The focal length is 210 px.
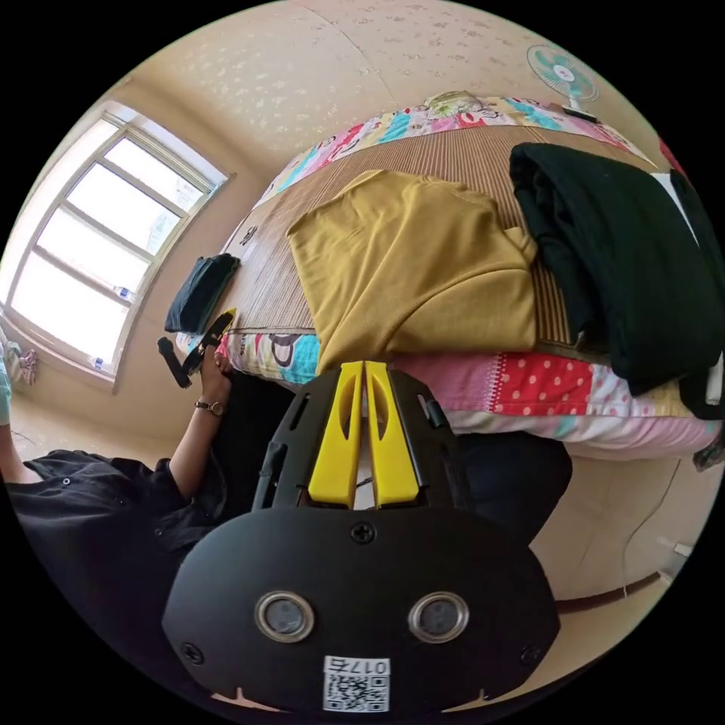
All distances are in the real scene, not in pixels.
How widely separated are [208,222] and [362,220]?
1693 mm

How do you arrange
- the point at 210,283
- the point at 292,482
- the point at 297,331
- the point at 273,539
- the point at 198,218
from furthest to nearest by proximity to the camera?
1. the point at 198,218
2. the point at 210,283
3. the point at 297,331
4. the point at 292,482
5. the point at 273,539

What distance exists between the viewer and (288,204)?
68.4 cm

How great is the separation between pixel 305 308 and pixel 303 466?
350 millimetres

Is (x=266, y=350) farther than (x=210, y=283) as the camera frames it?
No

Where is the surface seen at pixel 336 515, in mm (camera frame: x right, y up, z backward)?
(-6, -38, -48)

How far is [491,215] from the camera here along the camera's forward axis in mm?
200

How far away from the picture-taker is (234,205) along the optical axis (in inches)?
50.61

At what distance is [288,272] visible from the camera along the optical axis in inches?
17.98

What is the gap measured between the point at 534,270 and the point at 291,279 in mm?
454

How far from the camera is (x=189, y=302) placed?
60.8 centimetres

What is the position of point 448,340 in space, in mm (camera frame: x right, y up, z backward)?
(94, 33, -213)

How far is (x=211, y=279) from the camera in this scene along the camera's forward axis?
2.117 feet

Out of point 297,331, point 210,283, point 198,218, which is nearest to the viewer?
point 297,331

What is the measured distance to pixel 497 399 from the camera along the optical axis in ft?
0.667

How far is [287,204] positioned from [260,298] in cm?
55.2

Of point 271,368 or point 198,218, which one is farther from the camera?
point 198,218

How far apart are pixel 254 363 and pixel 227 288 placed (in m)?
0.453

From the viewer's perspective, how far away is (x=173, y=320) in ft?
2.135

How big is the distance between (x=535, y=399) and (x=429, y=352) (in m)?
0.131

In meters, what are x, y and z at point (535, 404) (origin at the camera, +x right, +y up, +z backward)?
(0.184, -0.035, -0.176)

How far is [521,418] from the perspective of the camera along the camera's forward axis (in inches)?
7.54

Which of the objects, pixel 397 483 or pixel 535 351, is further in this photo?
pixel 535 351
